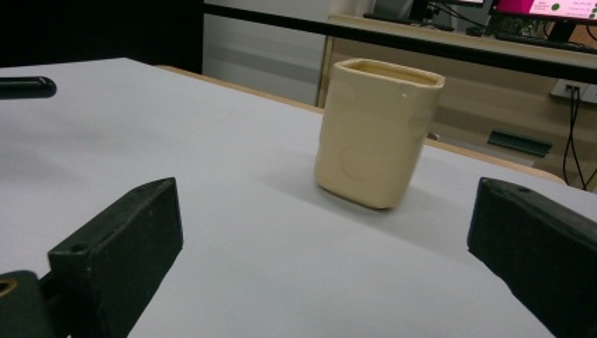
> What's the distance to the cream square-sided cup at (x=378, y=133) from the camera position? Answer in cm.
Roughly 22.7 centimetres.
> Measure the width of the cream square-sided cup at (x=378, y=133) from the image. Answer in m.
Roughly 0.080 metres.
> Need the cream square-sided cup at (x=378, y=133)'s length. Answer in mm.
Roughly 132 millimetres.
